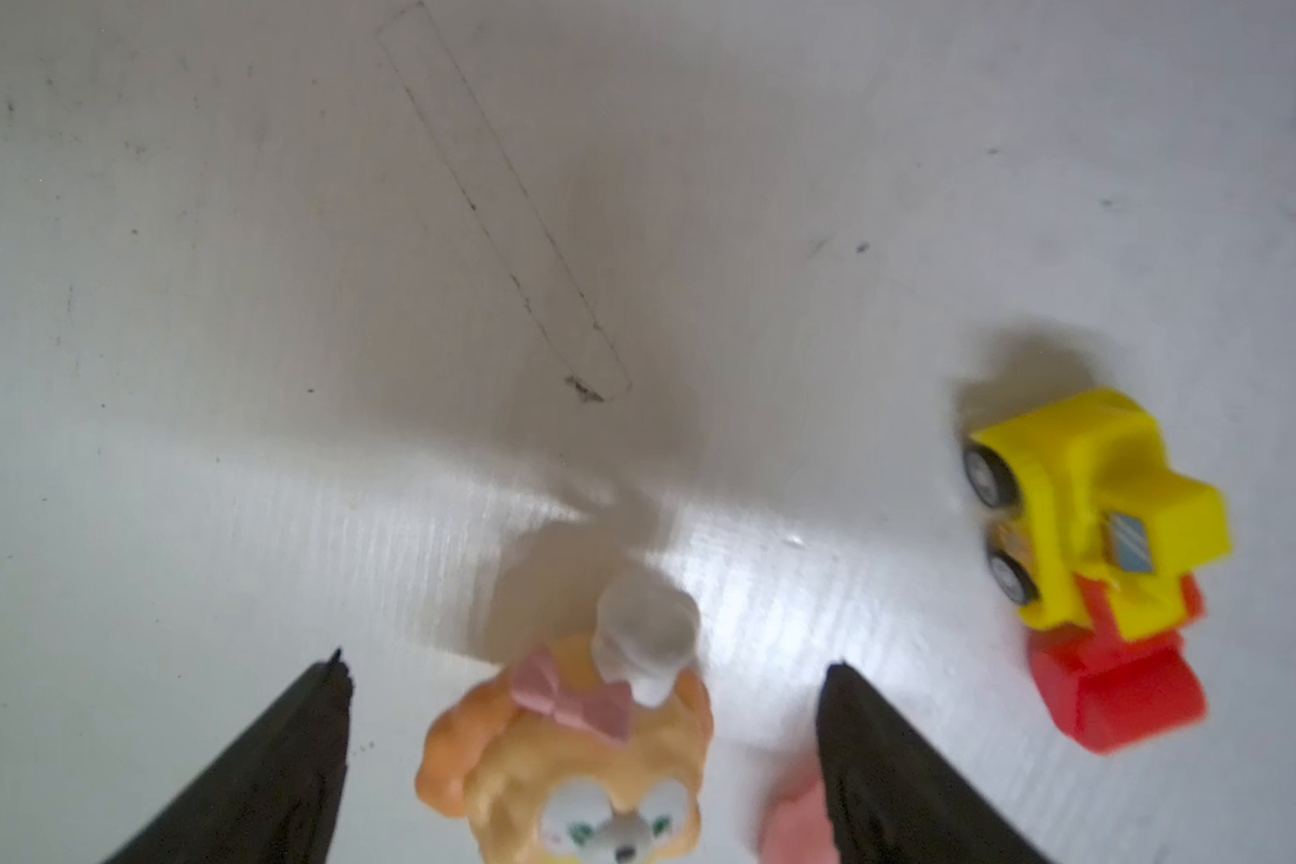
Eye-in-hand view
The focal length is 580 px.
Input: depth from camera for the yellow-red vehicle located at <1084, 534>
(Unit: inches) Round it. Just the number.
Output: 4
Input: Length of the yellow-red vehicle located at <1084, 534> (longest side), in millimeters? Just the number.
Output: 68
